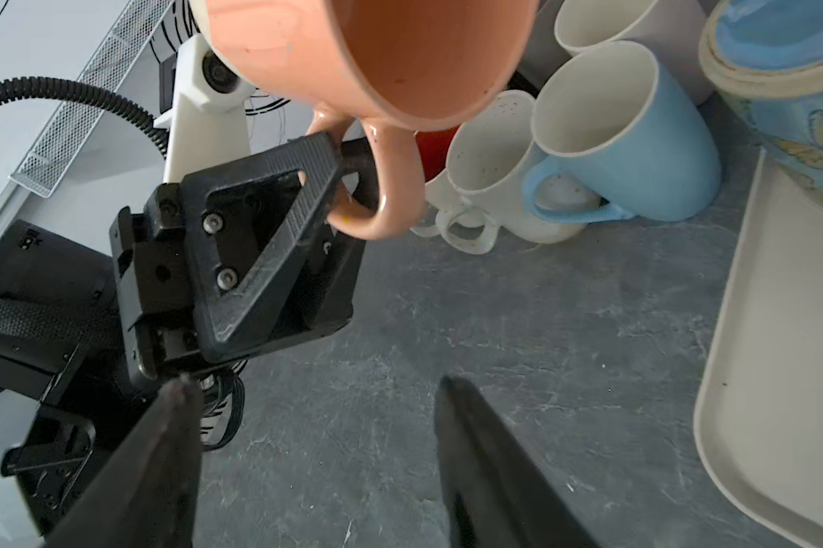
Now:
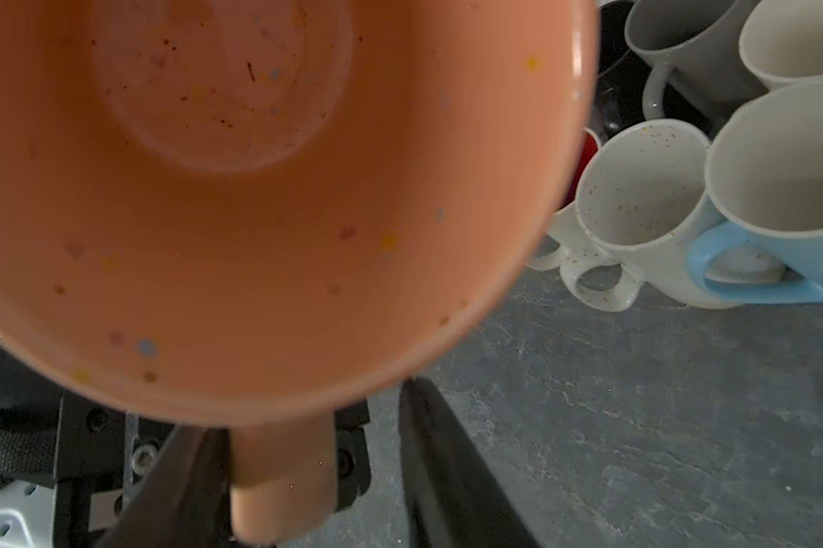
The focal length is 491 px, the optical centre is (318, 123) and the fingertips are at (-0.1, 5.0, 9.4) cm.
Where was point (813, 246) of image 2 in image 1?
[595, 159]
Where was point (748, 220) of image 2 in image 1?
[556, 149]
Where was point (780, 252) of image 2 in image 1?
[579, 172]
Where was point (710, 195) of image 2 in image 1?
[534, 139]
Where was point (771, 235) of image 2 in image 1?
[570, 156]
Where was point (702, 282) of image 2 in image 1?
[535, 210]
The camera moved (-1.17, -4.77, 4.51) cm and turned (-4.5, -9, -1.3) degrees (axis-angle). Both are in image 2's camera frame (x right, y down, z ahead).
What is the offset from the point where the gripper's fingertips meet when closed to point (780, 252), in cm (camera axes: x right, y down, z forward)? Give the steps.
Same point in image 1: (579, 172)
Lens distortion: small
Without the rotation = (579, 172) rotated by (4.5, 9, 1.3) degrees = (685, 144)
Disparity in y = 144 - 252 = -108 px
Pixels from centre = 144 - 123 = 21 px
Depth = (focal length * move down - pixels from centre * move ahead) / disparity = (491 * (-4.77) - 21 * 4.51) / (-108) = (-2342.07 - 94.71) / (-108) = -2436.78 / (-108) = 22.6 cm
Right of the camera ≈ 21.4 cm
Down from the camera ≈ 5.5 cm
Offset = (right, down, depth) - fingertips = (21.4, 5.5, 22.6) - (-0.1, 5.0, 9.4) = (21.5, 0.5, 13.2) cm
Would the fingertips close on that exact spot? no
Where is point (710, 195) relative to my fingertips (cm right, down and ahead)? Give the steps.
Same point in image 1: (534, 139)
Lens distortion: small
Without the rotation = (534, 139) rotated by (4.5, 9, 1.3) degrees = (634, 106)
Disparity in y = 106 - 195 = -89 px
Pixels from centre = 106 - 123 = -17 px
Depth = (focal length * move down - pixels from centre * move ahead) / disparity = (491 * (-4.77) - (-17) * 4.51) / (-89) = (-2342.07 - (-76.67)) / (-89) = -2265.4 / (-89) = 25.5 cm
Right of the camera ≈ 20.5 cm
Down from the camera ≈ 3.5 cm
Offset = (right, down, depth) - fingertips = (20.5, 3.5, 25.5) - (-0.1, 5.0, 9.4) = (20.6, -1.5, 16.1) cm
Would the fingertips close on that exact spot? no
